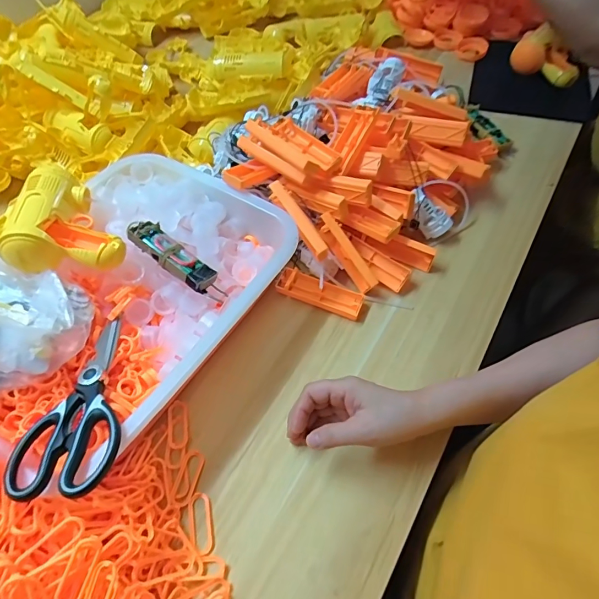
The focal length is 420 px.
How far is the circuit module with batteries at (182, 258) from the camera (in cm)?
46.7
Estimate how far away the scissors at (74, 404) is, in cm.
38.3
